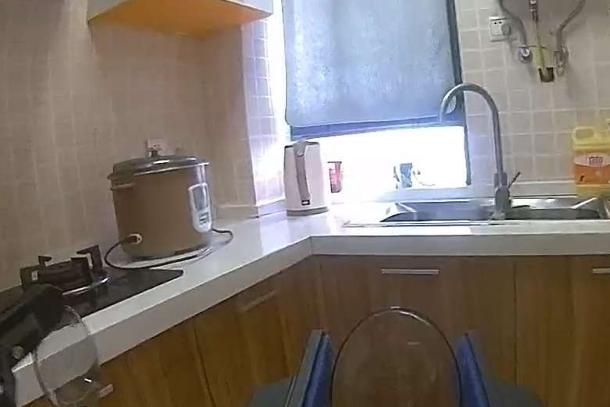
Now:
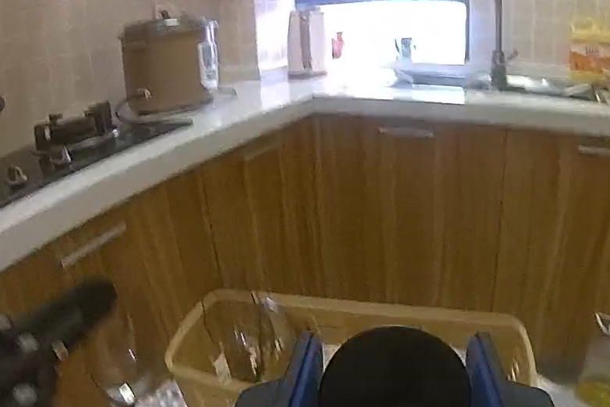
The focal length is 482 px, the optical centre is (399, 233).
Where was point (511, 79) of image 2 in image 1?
[515, 201]
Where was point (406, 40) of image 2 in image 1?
[405, 166]
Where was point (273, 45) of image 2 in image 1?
[269, 181]
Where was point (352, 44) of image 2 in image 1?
[351, 175]
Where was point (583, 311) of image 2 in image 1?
out of view
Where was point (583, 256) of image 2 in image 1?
[607, 381]
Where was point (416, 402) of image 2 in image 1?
moved
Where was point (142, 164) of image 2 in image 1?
[128, 323]
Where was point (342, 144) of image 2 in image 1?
[345, 287]
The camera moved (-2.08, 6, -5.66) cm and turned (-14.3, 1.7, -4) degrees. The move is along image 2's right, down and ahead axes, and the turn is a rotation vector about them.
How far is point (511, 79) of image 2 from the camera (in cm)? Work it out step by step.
Match in image 1: (515, 201)
Lens distortion: too large to triangulate
Estimated depth ≈ 149.0 cm
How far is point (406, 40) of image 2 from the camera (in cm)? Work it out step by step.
Match in image 1: (405, 166)
Lens distortion: too large to triangulate
Estimated depth ≈ 168.1 cm
